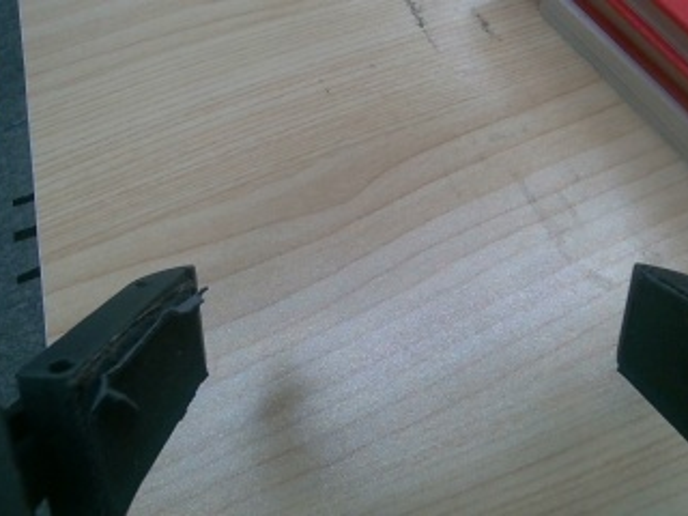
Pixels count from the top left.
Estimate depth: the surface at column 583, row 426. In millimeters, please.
111 mm
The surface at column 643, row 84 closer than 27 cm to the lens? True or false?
true
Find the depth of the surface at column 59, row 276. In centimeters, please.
15.0 cm
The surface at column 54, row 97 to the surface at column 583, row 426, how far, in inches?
8.3 in
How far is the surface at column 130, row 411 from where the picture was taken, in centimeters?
6.9 cm
